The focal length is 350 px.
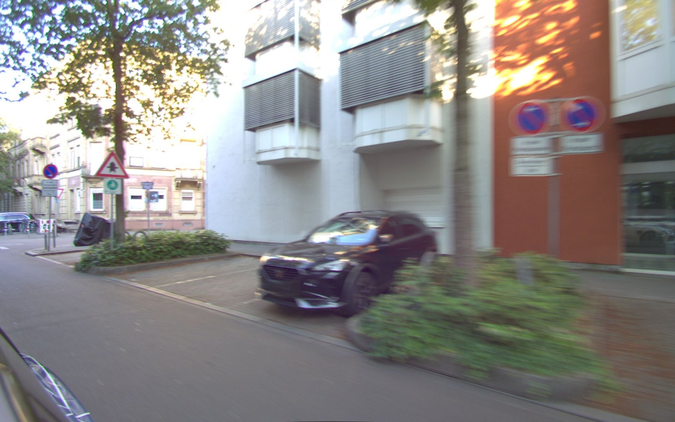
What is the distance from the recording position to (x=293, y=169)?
13764mm

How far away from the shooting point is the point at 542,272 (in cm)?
465

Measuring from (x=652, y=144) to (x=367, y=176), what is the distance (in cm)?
762

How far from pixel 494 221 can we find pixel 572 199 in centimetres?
182

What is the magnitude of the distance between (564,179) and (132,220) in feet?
98.6

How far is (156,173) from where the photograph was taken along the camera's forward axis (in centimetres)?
2980

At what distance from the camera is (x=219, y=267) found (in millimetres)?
9982

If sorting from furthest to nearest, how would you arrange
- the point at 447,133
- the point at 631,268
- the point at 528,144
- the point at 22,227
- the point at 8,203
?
the point at 8,203, the point at 22,227, the point at 447,133, the point at 631,268, the point at 528,144

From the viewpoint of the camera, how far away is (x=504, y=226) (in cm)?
929

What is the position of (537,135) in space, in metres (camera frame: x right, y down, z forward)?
(3.51, -1.23, 6.00)

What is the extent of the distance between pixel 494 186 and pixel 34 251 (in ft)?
56.2

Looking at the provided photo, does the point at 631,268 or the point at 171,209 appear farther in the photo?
the point at 171,209

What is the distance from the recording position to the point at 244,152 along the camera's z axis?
618 inches

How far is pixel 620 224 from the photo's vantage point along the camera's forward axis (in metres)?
7.85

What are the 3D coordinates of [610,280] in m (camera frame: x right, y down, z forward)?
(5.53, 1.36, 6.97)

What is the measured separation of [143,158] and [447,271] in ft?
93.7

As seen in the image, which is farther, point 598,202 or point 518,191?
point 518,191

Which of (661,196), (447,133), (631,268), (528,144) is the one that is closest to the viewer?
(528,144)

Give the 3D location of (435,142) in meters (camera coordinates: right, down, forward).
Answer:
(2.93, -1.86, 10.00)

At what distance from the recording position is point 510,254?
919 centimetres

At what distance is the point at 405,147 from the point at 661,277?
6647 millimetres

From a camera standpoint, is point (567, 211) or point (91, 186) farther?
point (91, 186)

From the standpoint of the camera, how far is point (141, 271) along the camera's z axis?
9.32 m
